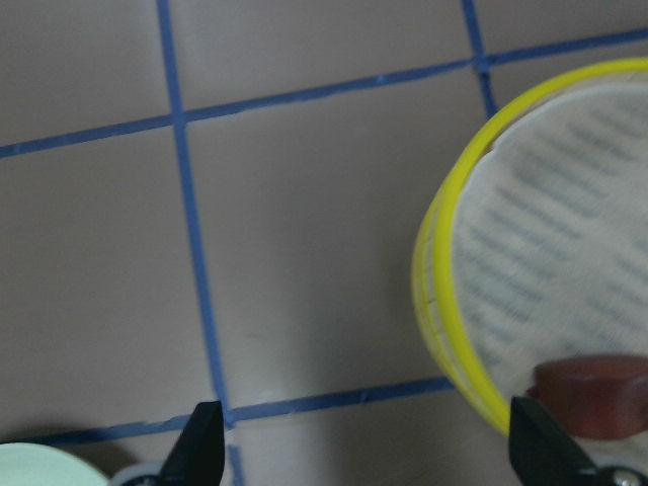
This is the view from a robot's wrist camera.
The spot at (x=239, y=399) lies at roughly 357 mm from the camera.
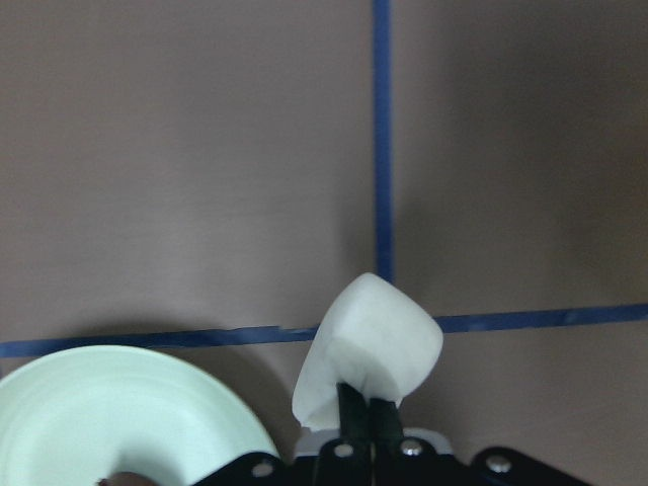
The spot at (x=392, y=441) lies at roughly 118 mm from the camera.
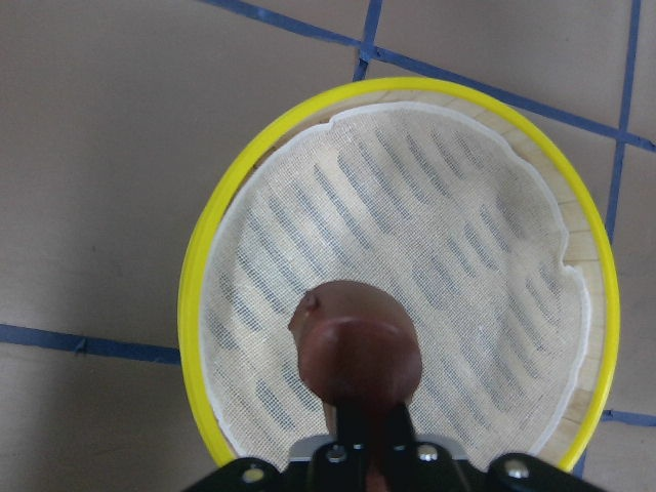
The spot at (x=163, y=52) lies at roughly 312 mm from the camera.
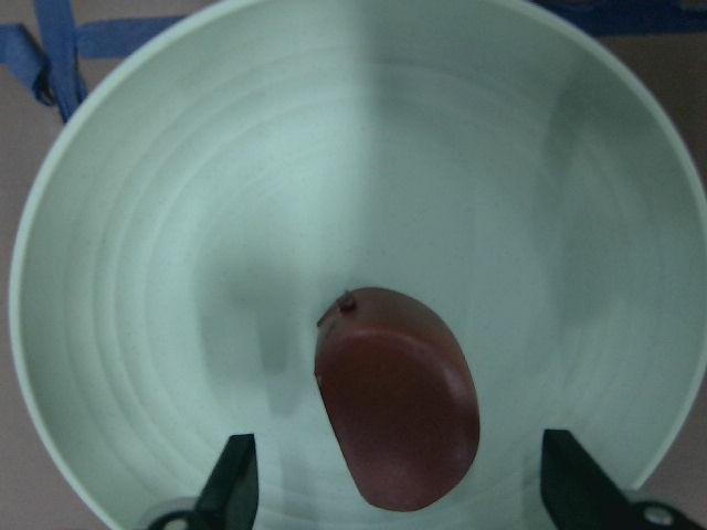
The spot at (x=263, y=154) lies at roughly 147 mm from the camera.
